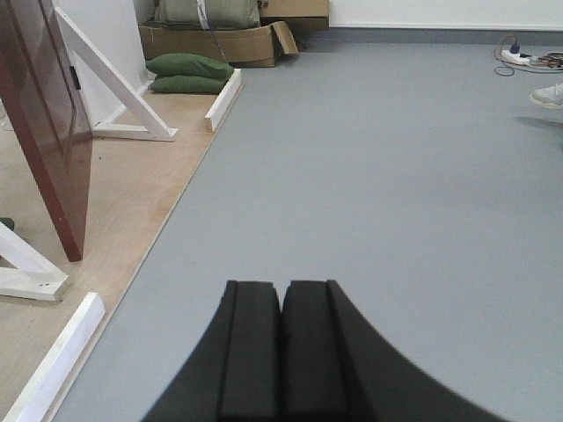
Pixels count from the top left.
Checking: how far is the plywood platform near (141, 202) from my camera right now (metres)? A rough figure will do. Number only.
1.7
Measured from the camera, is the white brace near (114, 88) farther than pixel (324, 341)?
yes
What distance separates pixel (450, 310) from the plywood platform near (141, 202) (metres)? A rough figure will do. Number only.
1.1
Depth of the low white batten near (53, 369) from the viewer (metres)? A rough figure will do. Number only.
1.0
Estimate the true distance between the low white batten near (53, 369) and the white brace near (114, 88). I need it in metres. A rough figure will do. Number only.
1.3
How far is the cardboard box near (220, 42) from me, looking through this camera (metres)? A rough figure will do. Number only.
2.8
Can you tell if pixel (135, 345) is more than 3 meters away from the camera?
no
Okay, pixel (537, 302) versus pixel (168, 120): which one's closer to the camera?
pixel (537, 302)
